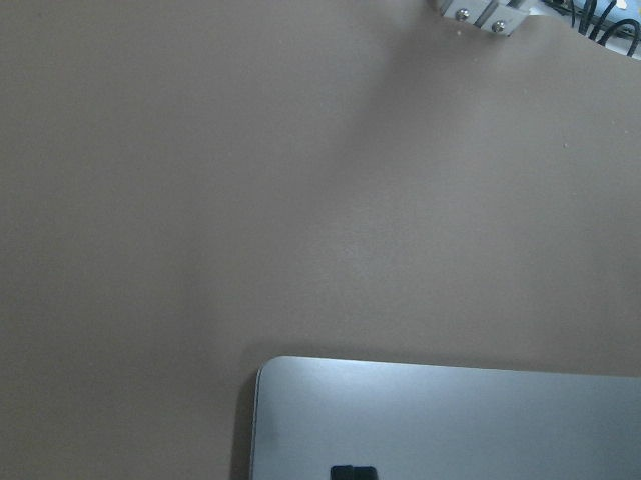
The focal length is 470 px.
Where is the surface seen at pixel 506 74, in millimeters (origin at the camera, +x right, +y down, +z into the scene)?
(147, -134, 369)

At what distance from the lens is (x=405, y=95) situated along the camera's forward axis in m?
0.326

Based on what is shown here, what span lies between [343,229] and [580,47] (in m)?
0.312

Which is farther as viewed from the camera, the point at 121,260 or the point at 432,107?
the point at 432,107

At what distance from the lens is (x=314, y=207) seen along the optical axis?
272 millimetres

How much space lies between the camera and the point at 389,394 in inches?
9.40

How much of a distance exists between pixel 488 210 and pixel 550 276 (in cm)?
6.0

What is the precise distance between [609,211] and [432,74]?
0.171 meters

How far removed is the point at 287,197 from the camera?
269 mm

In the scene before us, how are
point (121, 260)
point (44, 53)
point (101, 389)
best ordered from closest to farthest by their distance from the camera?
point (101, 389), point (121, 260), point (44, 53)

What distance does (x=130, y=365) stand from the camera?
0.213 metres

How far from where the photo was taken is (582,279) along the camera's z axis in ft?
1.051

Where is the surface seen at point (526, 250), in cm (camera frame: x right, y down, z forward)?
(13.8, 0.5, 31.3)

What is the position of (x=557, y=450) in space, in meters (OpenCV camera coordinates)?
(0.132, 0.116, 0.258)

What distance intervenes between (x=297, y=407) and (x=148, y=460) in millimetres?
69

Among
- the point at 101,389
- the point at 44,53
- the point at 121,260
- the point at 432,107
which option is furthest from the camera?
the point at 432,107

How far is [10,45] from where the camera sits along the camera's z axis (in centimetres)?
24.7

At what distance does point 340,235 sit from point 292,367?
0.269 feet

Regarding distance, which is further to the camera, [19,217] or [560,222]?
[560,222]

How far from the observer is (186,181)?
0.828 feet

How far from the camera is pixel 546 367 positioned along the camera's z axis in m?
0.283

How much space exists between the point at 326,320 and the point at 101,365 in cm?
11.0

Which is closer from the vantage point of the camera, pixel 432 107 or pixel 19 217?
pixel 19 217
